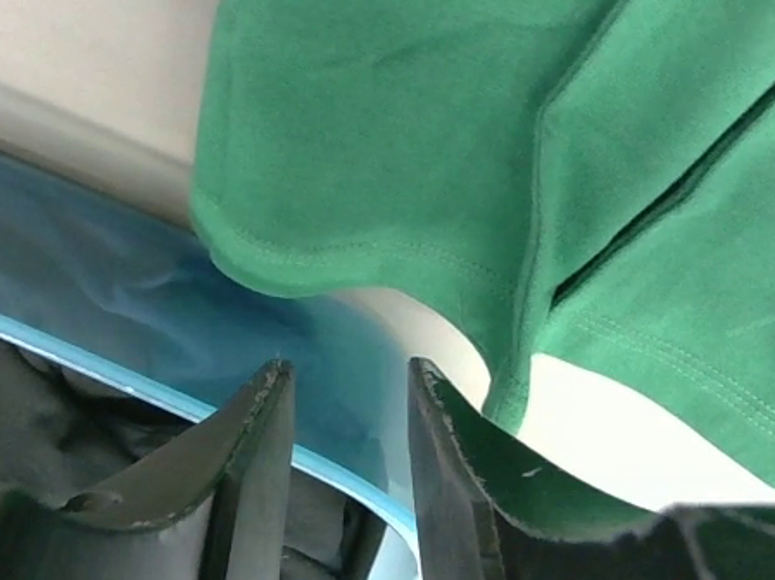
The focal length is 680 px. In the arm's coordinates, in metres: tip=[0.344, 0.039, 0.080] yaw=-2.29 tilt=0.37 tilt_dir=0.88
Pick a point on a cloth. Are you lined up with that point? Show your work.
Cloth: pixel (570, 107)
Spot straight below the gripper: (421, 214)
Gap right in the picture ≈ 0.030 m
Gap up in the picture ≈ 0.041 m
Picture right, in the arm's axes = (cos(yaw), sin(yaw)) = (cos(-2.29), sin(-2.29)) = (-0.659, -0.752)
Picture up, in the arm's axes = (-sin(yaw), cos(yaw)) = (0.752, -0.659)
Move = gap right × picture right + gap up × picture up = 0.030 × (-0.659, -0.752) + 0.041 × (0.752, -0.659) = (0.011, -0.050) m
Goal = tip + move = (0.344, 0.039) + (0.011, -0.050) = (0.355, -0.011) m
Distance to move = √(0.011² + (-0.050)²) = 0.051 m
Lined up (within 0.02 m)? 0.051 ≥ 0.02, so no
